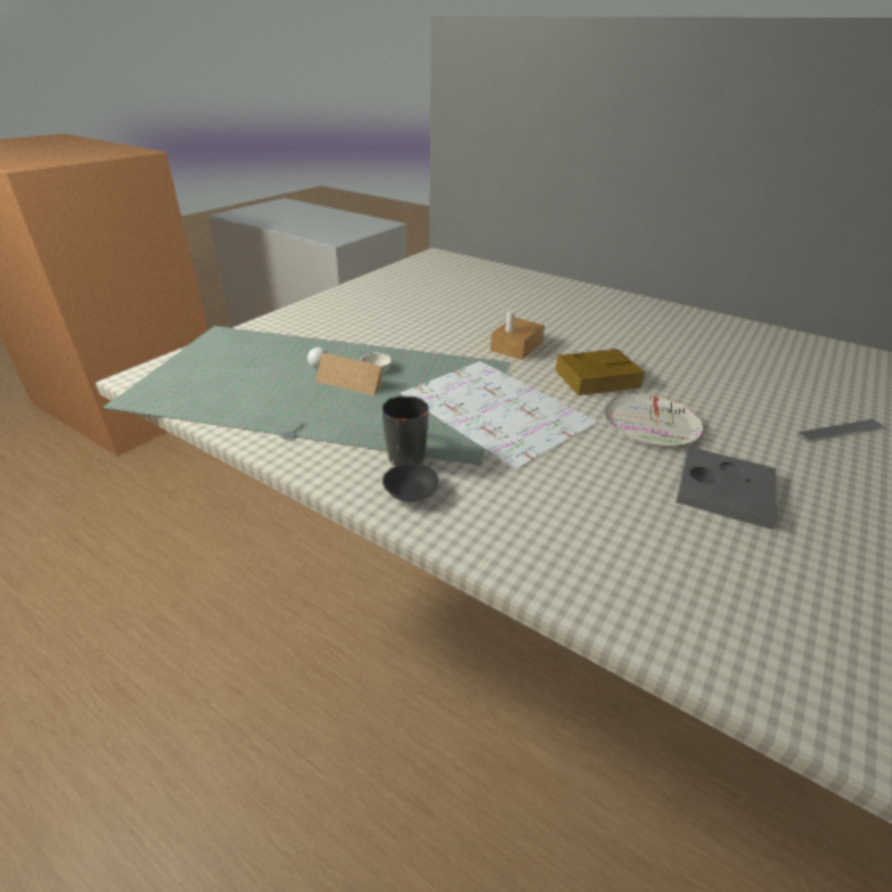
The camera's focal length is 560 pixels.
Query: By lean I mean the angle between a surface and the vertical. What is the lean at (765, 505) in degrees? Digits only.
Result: 90
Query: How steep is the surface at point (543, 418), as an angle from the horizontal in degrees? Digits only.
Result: 0
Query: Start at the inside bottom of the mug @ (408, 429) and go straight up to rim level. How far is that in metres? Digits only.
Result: 0.09
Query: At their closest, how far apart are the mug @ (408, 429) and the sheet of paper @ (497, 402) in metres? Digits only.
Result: 0.08
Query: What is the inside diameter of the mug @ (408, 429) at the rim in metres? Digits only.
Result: 0.07
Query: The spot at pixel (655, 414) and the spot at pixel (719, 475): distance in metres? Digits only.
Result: 0.19
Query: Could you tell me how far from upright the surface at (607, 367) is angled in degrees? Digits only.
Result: 88
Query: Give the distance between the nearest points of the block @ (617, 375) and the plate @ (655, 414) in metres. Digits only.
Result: 0.03
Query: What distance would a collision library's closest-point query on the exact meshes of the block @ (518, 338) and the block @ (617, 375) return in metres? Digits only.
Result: 0.08
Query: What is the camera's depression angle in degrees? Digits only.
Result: 36
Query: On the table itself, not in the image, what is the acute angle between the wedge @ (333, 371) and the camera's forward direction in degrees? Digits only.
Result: 69
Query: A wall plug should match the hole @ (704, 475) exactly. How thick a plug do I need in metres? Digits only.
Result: 0.04
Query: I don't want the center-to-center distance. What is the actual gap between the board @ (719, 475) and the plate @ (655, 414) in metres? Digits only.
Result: 0.01
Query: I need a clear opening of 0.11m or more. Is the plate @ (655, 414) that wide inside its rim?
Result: yes
